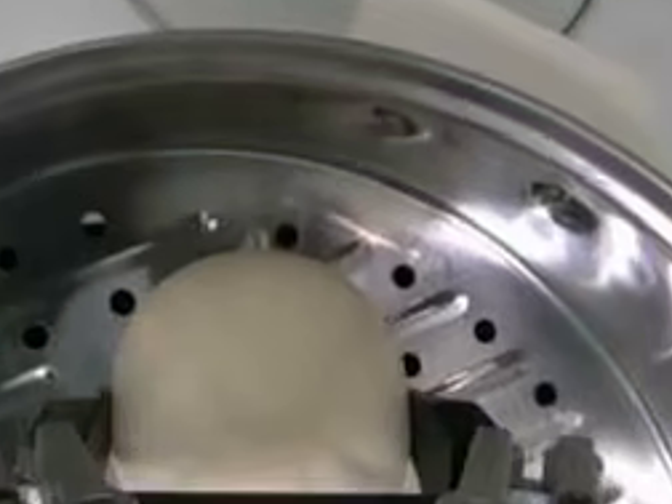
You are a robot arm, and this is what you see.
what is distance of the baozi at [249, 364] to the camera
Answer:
The depth is 23.7 cm.
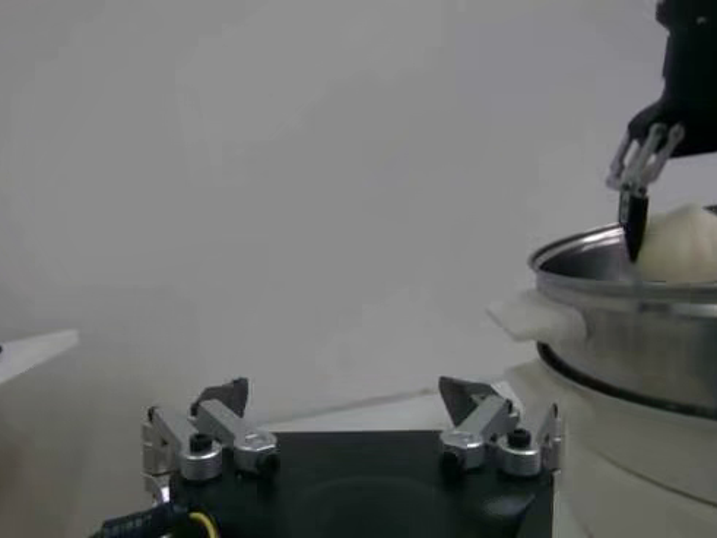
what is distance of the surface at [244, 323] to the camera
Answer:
The depth is 68.5 cm.
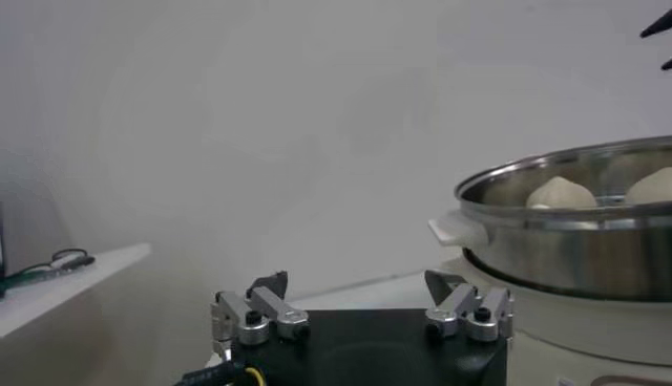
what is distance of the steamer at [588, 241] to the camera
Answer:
The depth is 24.8 cm.
